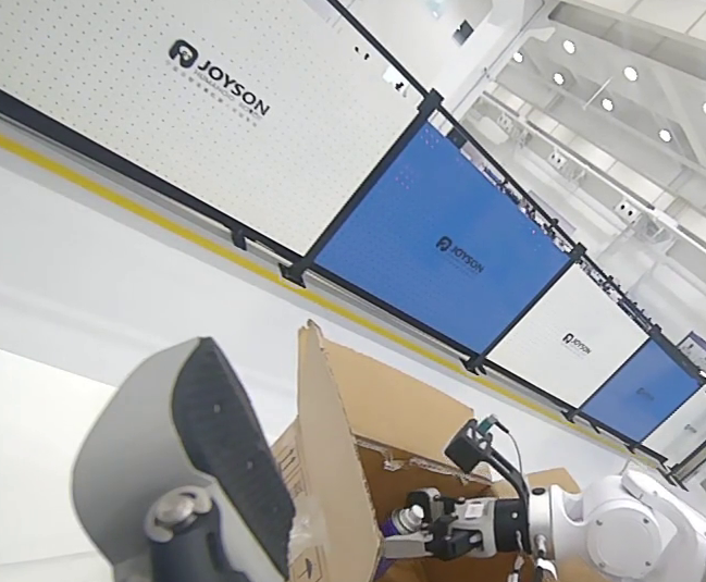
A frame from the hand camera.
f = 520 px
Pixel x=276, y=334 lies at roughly 239.7cm from the camera.
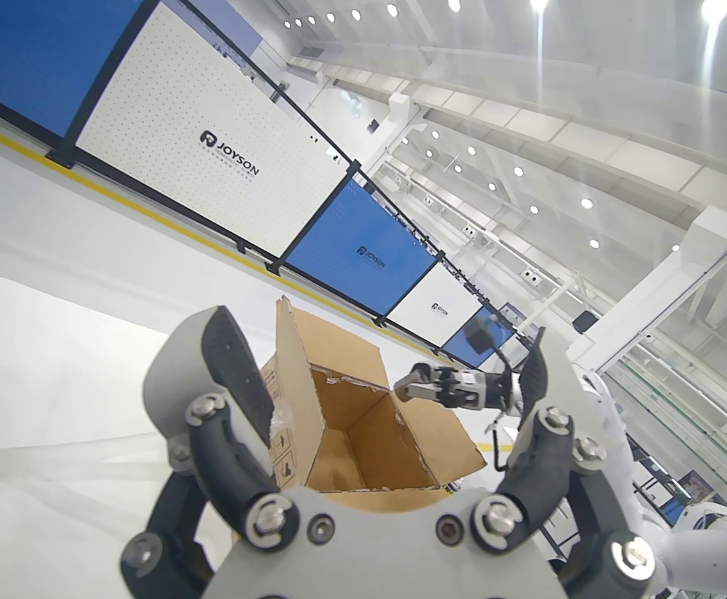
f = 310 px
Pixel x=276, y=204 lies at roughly 251.3cm from the camera.
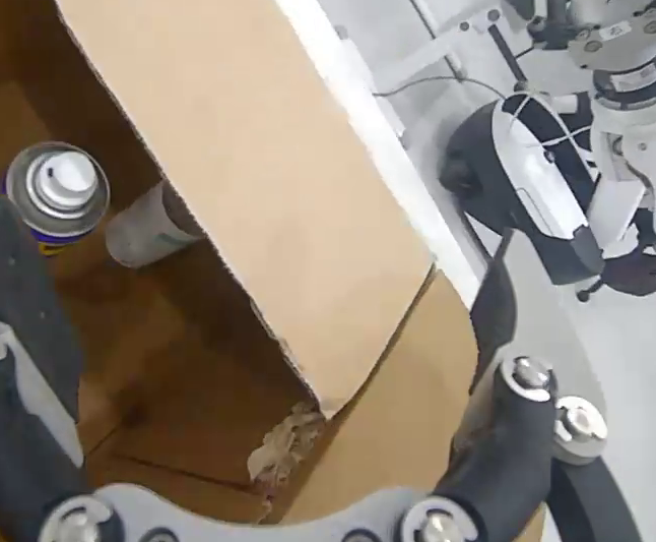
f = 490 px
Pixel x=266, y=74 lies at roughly 21.9cm from the camera.
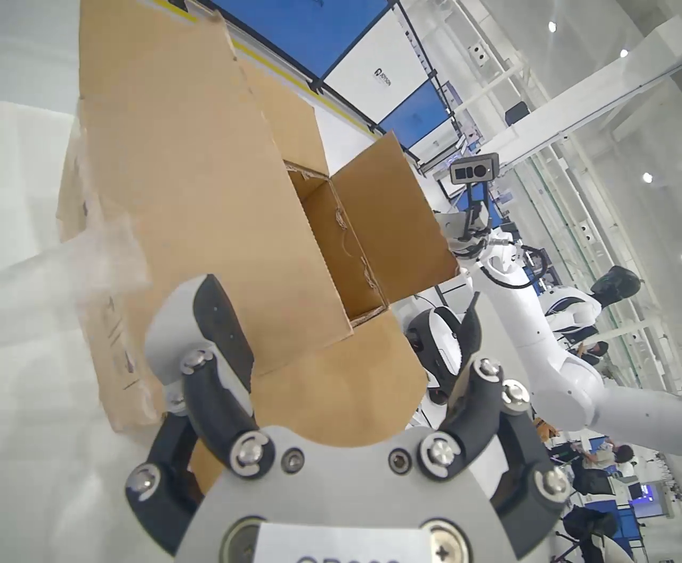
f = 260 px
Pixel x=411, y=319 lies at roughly 217.1cm from the camera.
